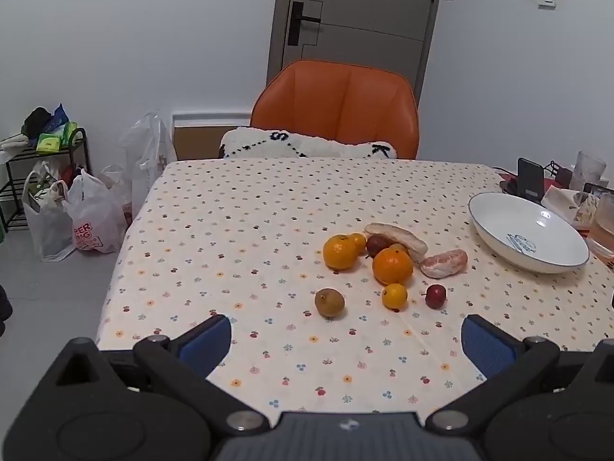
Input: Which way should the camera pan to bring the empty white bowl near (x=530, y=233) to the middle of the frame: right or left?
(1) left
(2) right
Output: (2) right
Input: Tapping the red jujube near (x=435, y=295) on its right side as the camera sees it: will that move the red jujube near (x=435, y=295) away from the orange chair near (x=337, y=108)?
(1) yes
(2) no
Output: (2) no
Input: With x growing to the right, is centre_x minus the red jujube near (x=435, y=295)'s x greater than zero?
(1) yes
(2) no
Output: (2) no
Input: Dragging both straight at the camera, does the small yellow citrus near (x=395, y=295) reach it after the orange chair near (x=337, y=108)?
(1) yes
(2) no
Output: (2) no
